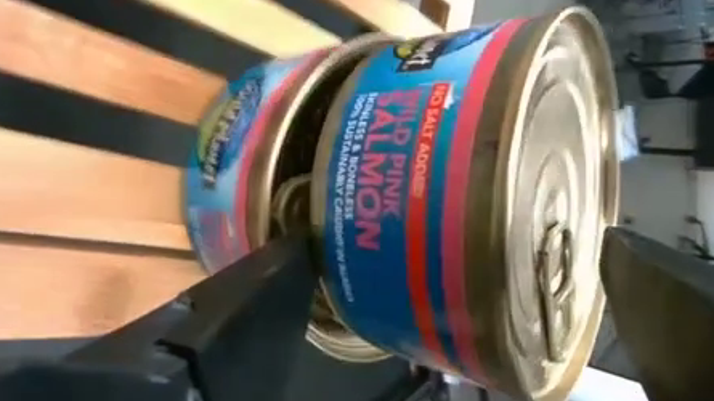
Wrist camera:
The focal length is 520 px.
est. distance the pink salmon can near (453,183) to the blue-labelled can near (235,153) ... 0.056 meters
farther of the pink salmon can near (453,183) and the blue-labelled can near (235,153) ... The blue-labelled can
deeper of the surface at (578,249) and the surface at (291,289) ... The surface at (578,249)
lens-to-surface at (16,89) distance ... 0.118 meters
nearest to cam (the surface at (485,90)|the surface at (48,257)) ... The surface at (485,90)
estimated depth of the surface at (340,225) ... 0.111 meters
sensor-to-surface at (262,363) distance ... 0.082 meters
